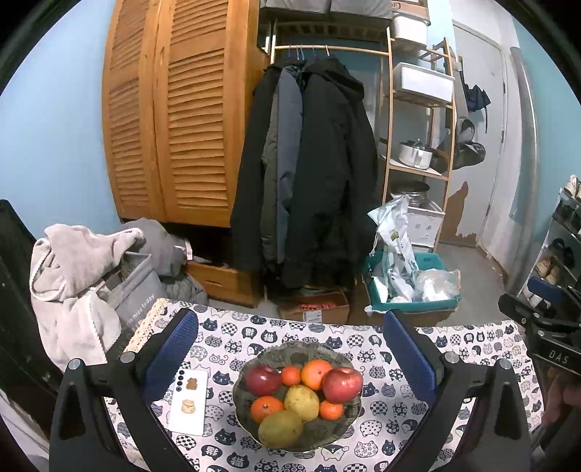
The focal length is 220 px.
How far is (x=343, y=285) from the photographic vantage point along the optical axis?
3.132ft

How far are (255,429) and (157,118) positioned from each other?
39.31 inches

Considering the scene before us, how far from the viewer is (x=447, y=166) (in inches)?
28.72

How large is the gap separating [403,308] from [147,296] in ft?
2.539

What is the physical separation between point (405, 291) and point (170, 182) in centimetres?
96.7

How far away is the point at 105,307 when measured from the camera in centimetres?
35.8

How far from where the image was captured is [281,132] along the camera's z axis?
1.914ft

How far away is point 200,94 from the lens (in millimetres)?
587

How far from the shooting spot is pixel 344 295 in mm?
912

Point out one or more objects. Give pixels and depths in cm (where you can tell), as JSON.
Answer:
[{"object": "dark patterned bowl", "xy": [291, 350], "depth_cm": 47.4}, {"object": "white phone", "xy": [189, 401], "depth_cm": 34.0}, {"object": "grey robe", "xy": [73, 276]}, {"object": "cardboard box", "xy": [314, 309], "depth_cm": 89.9}, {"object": "cat-print tablecloth", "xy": [472, 349]}]

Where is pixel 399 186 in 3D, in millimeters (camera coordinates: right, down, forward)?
(518, -273, 928)

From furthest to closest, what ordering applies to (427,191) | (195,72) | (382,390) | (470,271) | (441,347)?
(470,271)
(427,191)
(195,72)
(441,347)
(382,390)

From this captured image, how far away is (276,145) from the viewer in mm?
599

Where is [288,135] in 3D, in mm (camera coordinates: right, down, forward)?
(-2, -312, 585)

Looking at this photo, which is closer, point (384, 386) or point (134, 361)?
point (134, 361)

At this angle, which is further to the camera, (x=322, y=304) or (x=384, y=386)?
(x=322, y=304)

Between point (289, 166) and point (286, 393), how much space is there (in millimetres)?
564

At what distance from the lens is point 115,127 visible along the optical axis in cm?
67.9
